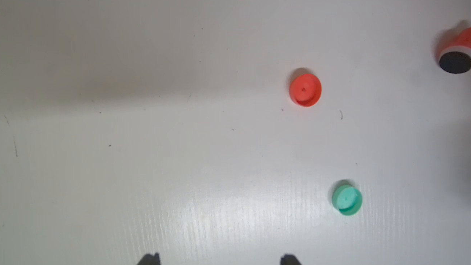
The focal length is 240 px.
The estimated width of the green cap at (x=347, y=199) is 0.030 m.
To grasp the small red cap at (x=306, y=88), the gripper must open about 0.027 m.
Seen from the camera, the small red cap at (x=306, y=88) lies at a depth of 0.210 m.
